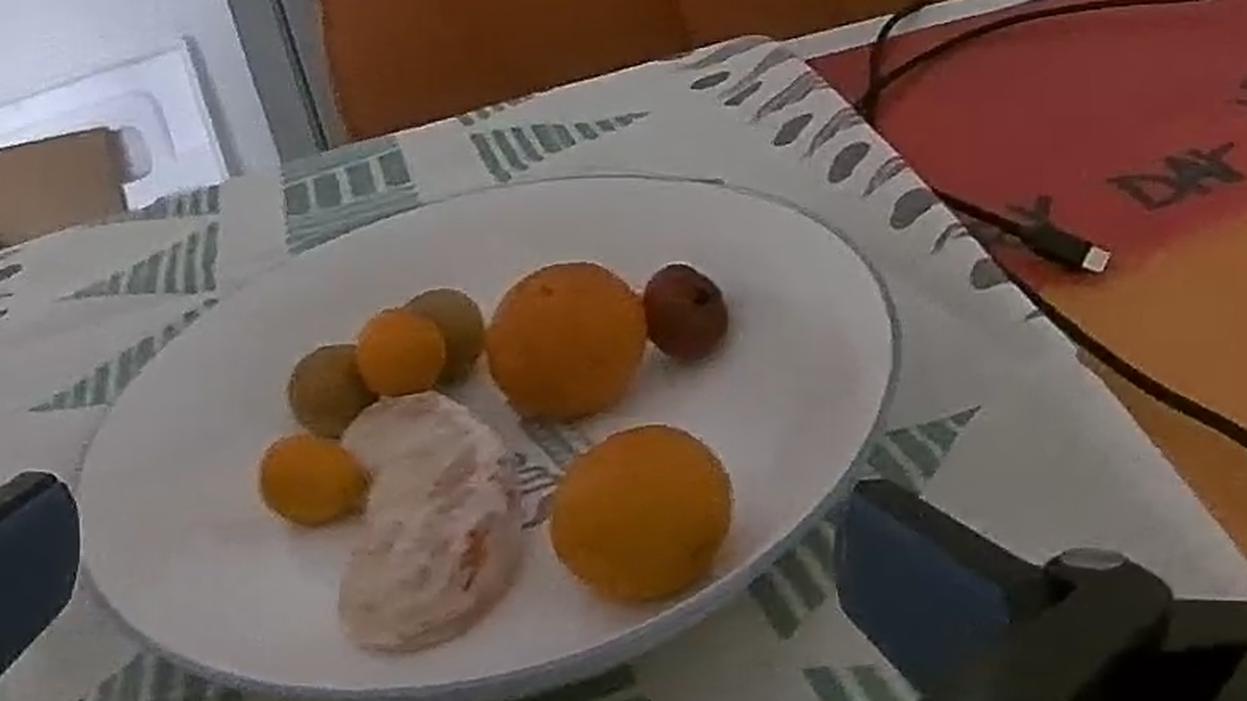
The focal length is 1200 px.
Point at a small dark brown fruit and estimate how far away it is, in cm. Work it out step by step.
Location: (685, 308)
Edge pixels: (650, 281), (718, 348)
Size in pixels = sqrt((718 - 650)^2 + (348 - 281)^2) = 95 px
Actual size ≈ 2.7 cm
Depth = focal length * actual size / size in pixels = 1200 * 2.7 / 95 = 34.1 cm
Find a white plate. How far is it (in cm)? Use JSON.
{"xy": [225, 590], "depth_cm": 27.7}
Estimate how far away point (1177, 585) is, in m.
0.201
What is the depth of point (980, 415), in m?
0.271
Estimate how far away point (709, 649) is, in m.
0.240
